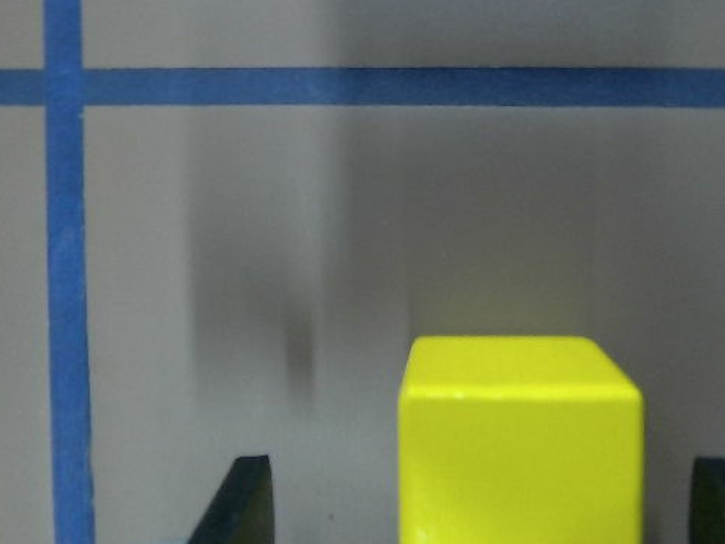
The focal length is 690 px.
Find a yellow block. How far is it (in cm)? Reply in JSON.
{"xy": [522, 428], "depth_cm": 13.6}
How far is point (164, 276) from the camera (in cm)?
18.7
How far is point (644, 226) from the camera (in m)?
0.180
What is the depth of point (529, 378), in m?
0.145
